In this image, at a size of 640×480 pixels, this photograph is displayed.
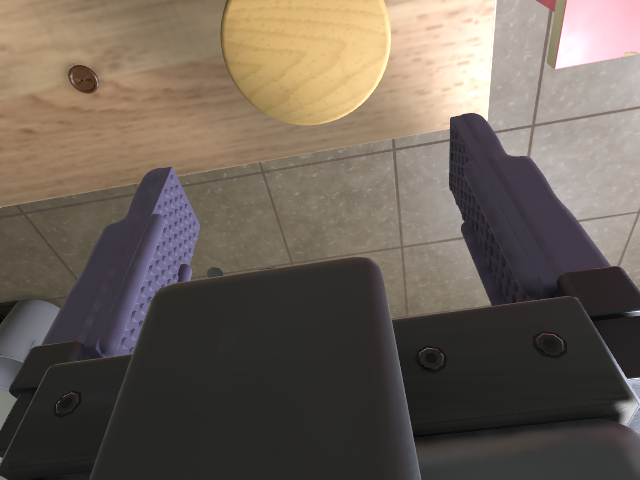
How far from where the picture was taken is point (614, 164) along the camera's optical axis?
1346 mm

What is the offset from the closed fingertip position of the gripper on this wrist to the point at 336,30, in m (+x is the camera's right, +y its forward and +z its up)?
(0.011, 0.068, 0.085)

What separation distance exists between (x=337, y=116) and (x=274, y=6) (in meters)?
0.067

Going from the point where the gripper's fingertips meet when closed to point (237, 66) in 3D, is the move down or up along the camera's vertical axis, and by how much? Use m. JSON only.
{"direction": "up", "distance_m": 0.070}

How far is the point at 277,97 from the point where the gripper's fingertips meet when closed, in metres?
0.110

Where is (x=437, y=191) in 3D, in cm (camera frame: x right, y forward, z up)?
(37.6, 139.7, 15.5)

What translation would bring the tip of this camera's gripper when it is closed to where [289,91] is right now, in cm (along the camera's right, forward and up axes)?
(-1.5, 8.9, 6.0)

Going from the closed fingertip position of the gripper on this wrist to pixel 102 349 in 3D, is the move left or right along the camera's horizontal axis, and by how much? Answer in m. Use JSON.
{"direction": "left", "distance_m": 0.047}

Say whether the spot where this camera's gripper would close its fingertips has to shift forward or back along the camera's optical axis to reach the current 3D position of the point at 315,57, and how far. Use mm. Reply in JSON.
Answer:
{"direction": "forward", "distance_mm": 77}

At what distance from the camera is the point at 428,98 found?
0.375 metres

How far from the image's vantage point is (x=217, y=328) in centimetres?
5.2

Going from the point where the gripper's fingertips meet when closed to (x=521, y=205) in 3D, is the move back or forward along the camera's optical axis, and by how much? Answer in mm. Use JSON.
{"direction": "back", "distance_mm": 53}

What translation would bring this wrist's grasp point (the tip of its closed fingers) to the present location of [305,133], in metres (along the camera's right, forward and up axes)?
(-0.011, 0.238, 0.073)

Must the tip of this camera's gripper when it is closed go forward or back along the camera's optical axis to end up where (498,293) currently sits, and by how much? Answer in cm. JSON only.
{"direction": "back", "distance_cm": 4.2}

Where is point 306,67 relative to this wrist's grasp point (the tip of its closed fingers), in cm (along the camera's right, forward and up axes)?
(-0.5, 8.0, 7.0)

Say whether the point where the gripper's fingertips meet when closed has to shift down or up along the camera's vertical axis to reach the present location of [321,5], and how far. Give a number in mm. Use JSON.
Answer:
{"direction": "up", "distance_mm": 93}

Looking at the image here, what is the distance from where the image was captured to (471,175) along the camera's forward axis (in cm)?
11.9

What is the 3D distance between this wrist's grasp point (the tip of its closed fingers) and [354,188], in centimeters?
123.7

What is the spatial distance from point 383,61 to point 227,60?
8.4 cm

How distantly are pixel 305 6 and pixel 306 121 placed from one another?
6.1 cm
